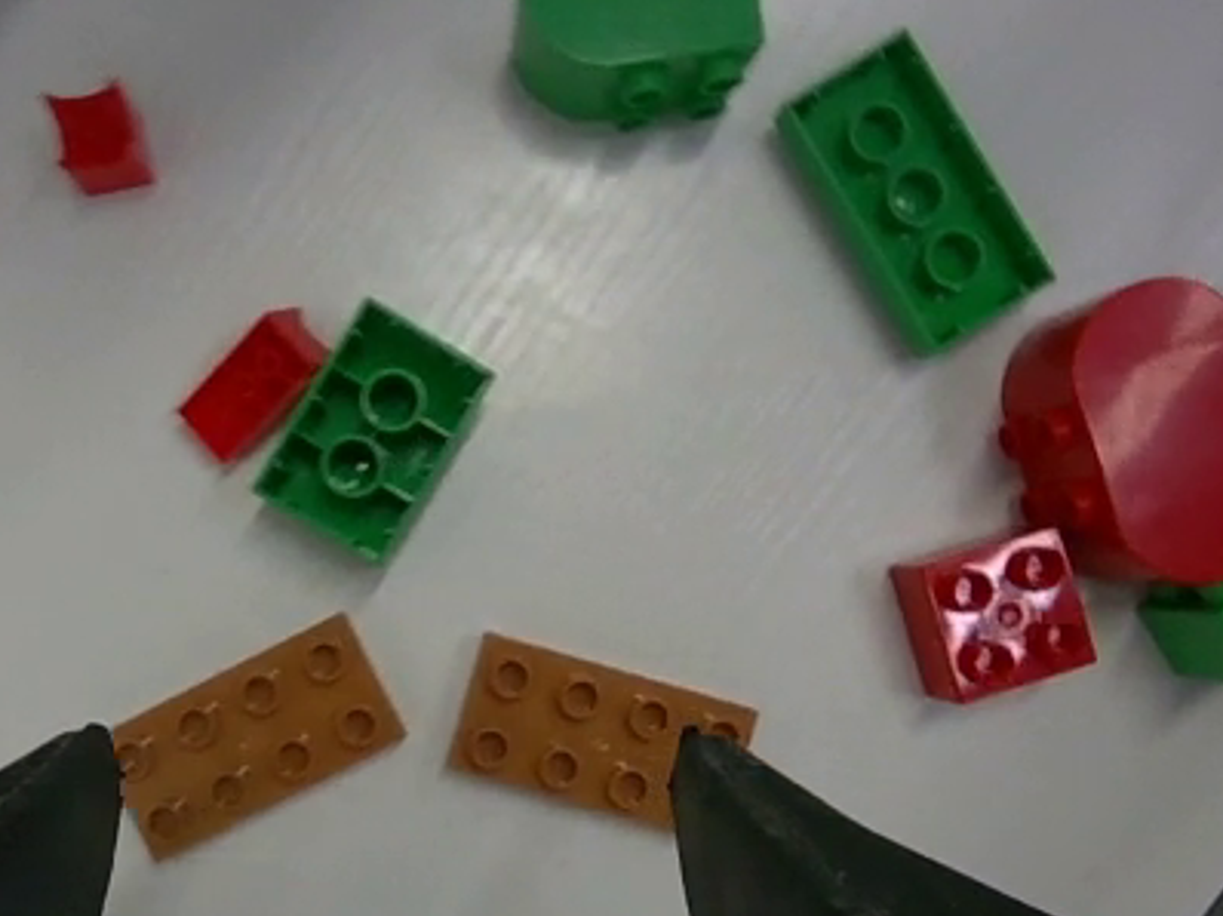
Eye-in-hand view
If the picture were mirrored top-to-bottom, would the red lego @ x=1147, y=441 then sit nearer the top edge than the long green brick @ x=880, y=142?
yes
To avoid crossing, the arm entering from the image's left edge should take which object, the red lego @ x=1147, y=441 or the long green brick @ x=880, y=142?
the long green brick
